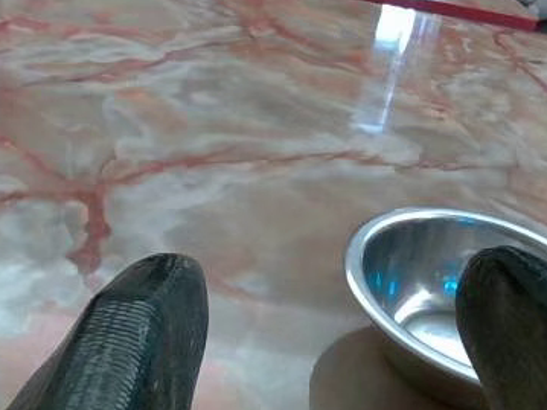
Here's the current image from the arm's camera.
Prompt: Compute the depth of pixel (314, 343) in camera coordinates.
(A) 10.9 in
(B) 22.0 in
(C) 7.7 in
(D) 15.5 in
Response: (A)

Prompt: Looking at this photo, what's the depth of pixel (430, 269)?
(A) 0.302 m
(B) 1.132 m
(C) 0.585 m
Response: (A)

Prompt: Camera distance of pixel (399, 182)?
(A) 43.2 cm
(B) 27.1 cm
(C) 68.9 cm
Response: (A)

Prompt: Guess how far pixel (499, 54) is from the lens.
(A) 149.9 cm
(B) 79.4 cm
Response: (B)

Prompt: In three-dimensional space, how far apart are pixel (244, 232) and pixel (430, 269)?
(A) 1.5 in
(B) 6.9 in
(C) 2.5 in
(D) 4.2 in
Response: (D)

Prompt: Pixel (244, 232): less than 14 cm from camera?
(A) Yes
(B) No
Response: (B)

